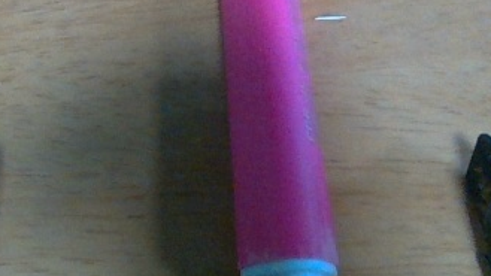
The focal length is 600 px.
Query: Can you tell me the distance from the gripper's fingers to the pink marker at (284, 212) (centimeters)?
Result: 1.6 centimeters
